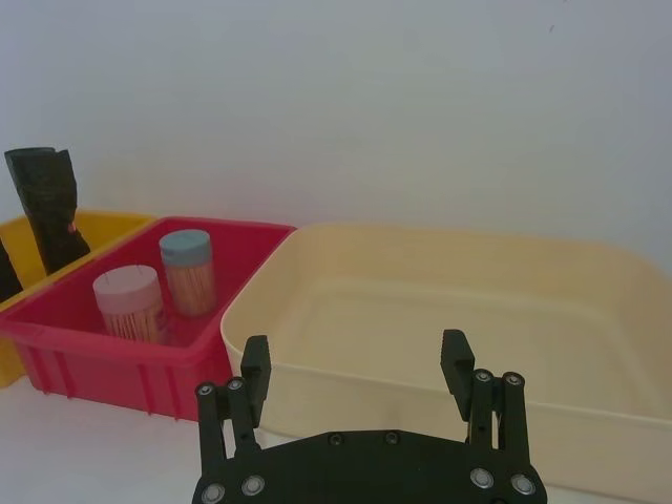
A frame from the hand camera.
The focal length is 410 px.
In terms of distance from the camera, does the surface at (540,424) exceed the surface at (523,92)? True or false?
Answer:
false
How much is the distance from the surface at (84,162) to the surface at (523,92)? Use millimeters. A rough figure will do. Tell me briefly.
Answer:
Roughly 596 millimetres in a straight line.
What is the distance between the surface at (590,252) and the surface at (474,47), measured point to point? Use millimeters. A rough figure will do. Tell me briefly.
Answer:
Around 235 millimetres, point to point.
the depth at the surface at (553,16)? Use millimeters. A rough figure will do. Tell me briefly.
Answer:
Somewhere near 370 millimetres.
How far away does the surface at (474,47) sit from the point where this was shot? Use millimeters. A rough figure will do. Tell me briefly.
Answer:
399 millimetres.
The surface at (590,252) is it farther from camera than the surface at (84,162)? True or false?
Answer:
false
Straight-line distance, the surface at (106,487) to the surface at (553,16)? Use millimeters. A rough figure will do. Answer in a sentence.
Answer:
My estimate is 518 millimetres.
